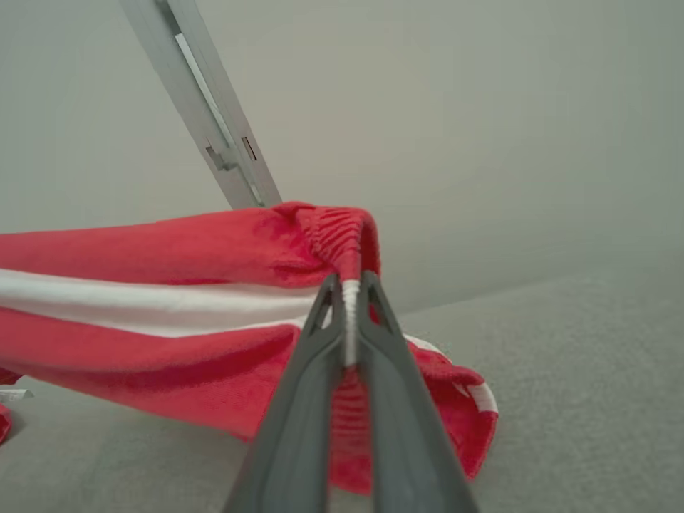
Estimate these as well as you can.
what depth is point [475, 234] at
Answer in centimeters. 55.0 centimeters.
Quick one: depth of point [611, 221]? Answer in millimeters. 532 millimeters.
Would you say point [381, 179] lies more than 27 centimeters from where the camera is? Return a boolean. True
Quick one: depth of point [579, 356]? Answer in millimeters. 252 millimeters.
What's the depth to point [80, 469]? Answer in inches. 11.2 inches.
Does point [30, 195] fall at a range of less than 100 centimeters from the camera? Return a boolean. True
